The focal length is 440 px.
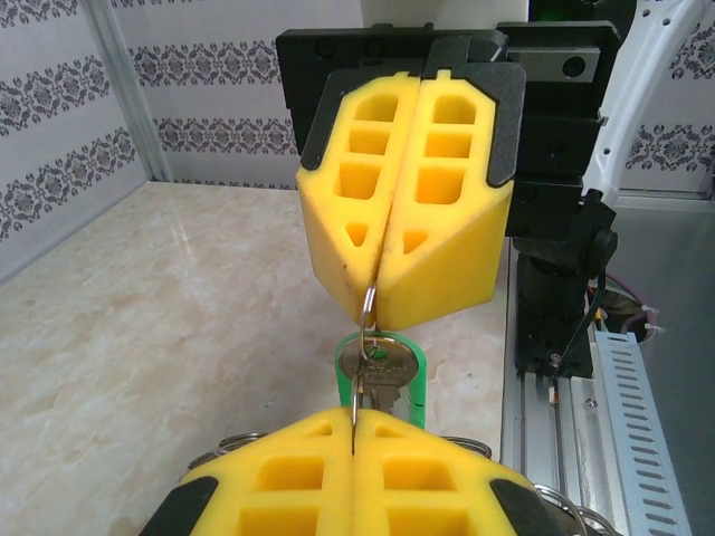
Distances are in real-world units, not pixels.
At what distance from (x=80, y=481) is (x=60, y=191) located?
0.565m

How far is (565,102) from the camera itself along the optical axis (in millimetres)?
134

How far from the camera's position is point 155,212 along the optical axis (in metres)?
0.783

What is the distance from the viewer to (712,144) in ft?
2.035

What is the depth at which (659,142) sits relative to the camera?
2.092 ft

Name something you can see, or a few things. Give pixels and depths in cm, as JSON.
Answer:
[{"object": "key", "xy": [387, 367], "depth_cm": 9.9}]

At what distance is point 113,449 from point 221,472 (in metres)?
0.414

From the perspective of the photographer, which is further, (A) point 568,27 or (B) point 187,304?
(B) point 187,304

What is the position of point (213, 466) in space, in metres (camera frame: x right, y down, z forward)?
(-0.021, 0.030, 0.068)

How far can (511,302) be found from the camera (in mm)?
513

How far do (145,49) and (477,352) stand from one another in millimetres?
793

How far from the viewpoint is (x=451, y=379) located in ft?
1.424

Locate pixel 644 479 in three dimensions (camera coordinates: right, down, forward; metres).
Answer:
(0.230, 0.162, 0.339)

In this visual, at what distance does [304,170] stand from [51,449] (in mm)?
449

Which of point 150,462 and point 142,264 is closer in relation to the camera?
point 150,462

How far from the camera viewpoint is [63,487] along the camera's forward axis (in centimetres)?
37.8

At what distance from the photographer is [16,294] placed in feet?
2.019

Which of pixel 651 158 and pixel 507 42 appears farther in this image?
pixel 651 158
